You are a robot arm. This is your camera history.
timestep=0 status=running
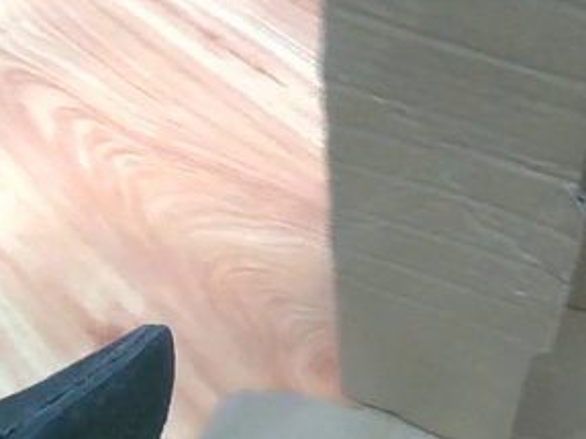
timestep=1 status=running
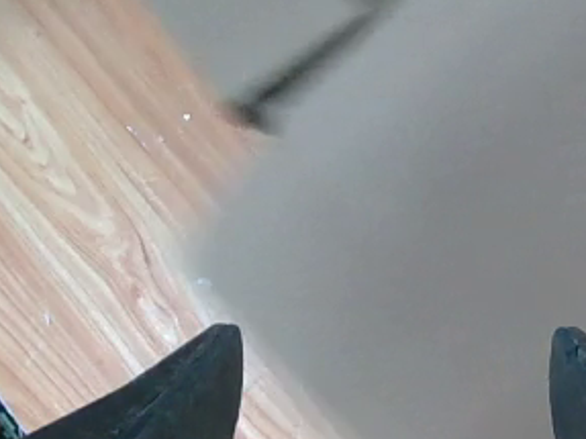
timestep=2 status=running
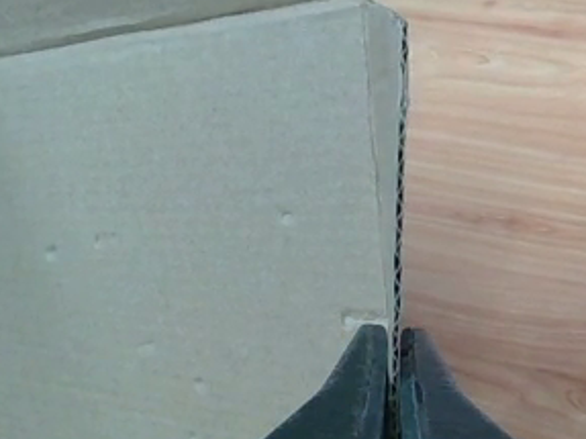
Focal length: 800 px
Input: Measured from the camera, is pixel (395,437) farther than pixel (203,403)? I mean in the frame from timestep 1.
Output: Yep.
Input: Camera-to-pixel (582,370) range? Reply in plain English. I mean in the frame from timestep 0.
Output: Depth: 26.4 cm.
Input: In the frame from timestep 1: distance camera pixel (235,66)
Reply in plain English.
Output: Looks like 33.4 cm.
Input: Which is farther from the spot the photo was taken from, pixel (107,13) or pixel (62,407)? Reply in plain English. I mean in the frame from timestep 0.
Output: Pixel (107,13), I'd say.
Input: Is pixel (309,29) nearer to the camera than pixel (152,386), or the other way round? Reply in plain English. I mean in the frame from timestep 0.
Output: The nearer one is pixel (152,386).
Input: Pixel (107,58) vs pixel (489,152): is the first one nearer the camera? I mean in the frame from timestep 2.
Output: Yep.
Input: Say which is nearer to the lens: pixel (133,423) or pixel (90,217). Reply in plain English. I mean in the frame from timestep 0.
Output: Pixel (133,423) is the nearer one.
